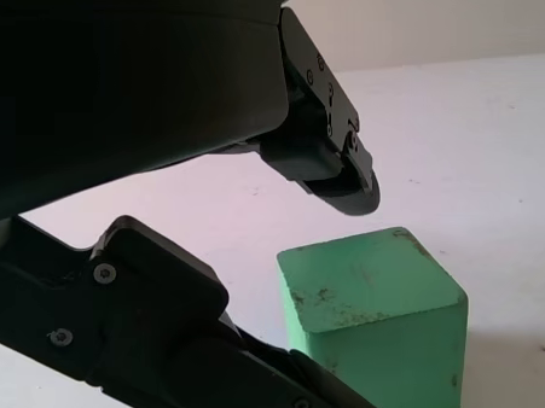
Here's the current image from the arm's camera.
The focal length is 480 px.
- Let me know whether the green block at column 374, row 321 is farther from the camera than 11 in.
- no
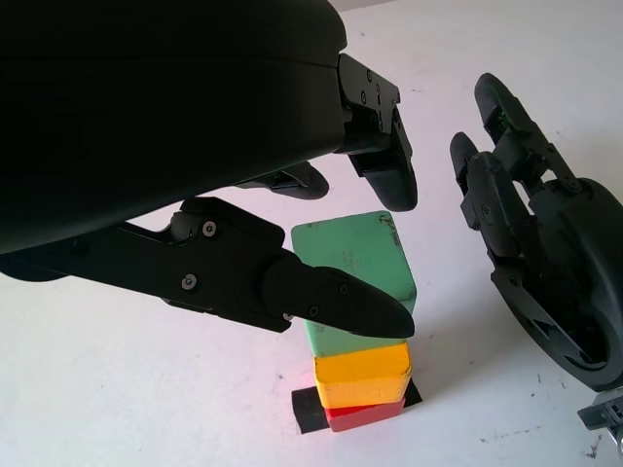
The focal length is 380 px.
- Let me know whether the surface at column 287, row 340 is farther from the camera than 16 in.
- no
